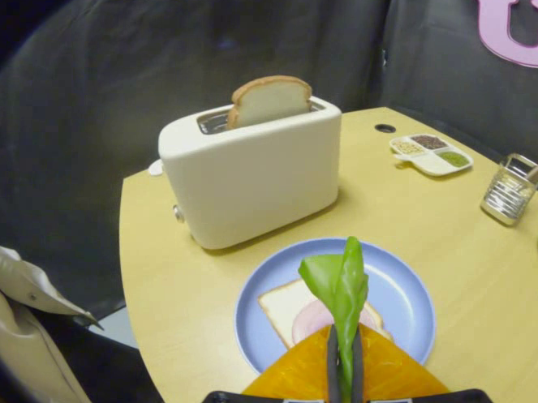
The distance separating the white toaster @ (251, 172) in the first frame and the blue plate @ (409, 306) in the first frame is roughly 24.0 centimetres.
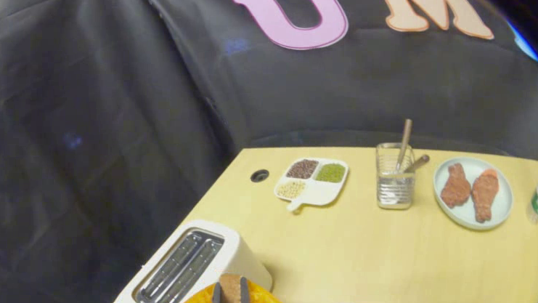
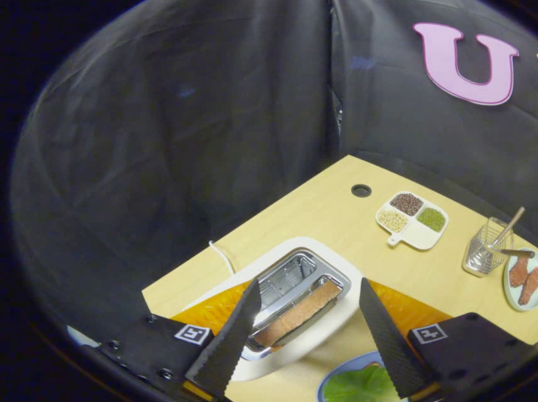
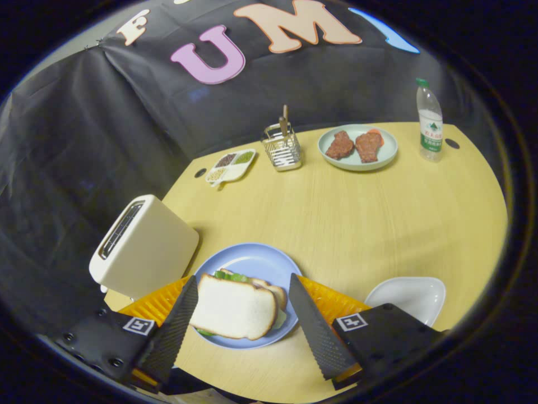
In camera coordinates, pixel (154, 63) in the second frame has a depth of 77.2 centimetres.
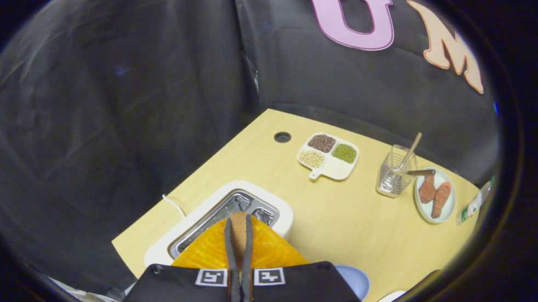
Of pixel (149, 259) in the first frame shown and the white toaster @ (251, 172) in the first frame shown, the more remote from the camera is pixel (149, 259) in the first frame shown.
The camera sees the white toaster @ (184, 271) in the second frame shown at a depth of 24.5 centimetres.
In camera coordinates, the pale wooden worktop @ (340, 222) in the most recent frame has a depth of 34.8 centimetres.
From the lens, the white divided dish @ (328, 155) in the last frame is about 48.2 centimetres away.
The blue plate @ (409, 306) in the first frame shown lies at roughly 23.4 centimetres from the camera.
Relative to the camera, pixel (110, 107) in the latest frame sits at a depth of 37.4 centimetres.
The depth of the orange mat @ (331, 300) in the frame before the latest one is 9.6 centimetres.
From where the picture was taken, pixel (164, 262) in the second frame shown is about 26.4 centimetres away.
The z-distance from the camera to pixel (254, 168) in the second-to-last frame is 52.2 centimetres.
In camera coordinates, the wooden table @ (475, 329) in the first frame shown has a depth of 19.7 centimetres.
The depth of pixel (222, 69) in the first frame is 69.1 centimetres.
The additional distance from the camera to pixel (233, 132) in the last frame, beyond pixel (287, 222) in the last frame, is 63.2 centimetres.
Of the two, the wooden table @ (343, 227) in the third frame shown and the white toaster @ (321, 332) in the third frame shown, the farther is the wooden table.
